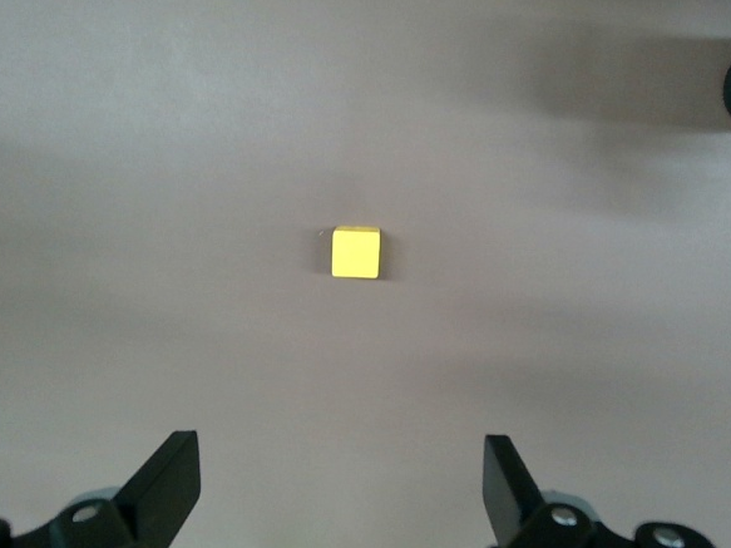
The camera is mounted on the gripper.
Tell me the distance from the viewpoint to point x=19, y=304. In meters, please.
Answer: 0.602 meters
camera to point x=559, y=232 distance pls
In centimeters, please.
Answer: 55.6 centimeters
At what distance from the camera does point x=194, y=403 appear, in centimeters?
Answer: 61.9 centimeters
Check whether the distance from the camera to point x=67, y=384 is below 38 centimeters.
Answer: no
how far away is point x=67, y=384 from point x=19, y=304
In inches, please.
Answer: 4.5 inches
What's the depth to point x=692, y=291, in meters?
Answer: 0.563 meters
